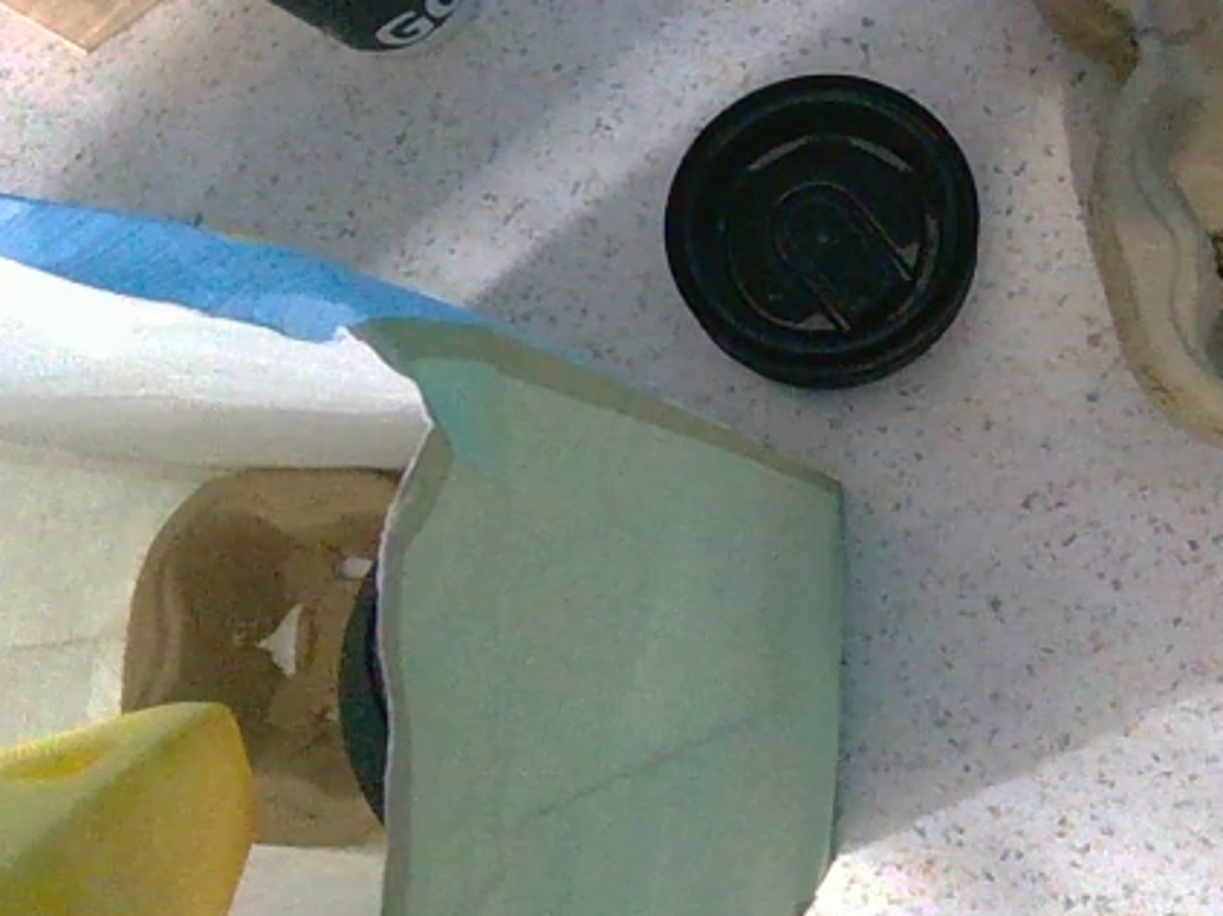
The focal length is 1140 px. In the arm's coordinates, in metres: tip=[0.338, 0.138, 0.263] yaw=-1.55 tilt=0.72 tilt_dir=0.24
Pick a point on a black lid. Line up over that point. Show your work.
Black lid: at (825, 197)
Where the gripper would land: (937, 659)
Error right in the picture: about -0.026 m
Error up in the picture: about 0.137 m
Picture right, in the arm's axes = (cos(yaw), sin(yaw)) = (cos(-1.55), sin(-1.55)) = (0.021, -1.000)
Picture up, in the arm's axes = (-sin(yaw), cos(yaw)) = (1.000, 0.021)
Move = error right * picture right + error up * picture up = -0.026 * (0.021, -1.000) + 0.137 * (1.000, 0.021) = (0.136, 0.029) m
Target = tip + move = (0.338, 0.138) + (0.136, 0.029) = (0.474, 0.167) m
Distance to move = sqrt(0.136^2 + 0.029^2) = 0.139 m
Lined up before moving (within 0.02 m)? 0.139 >= 0.02, so no
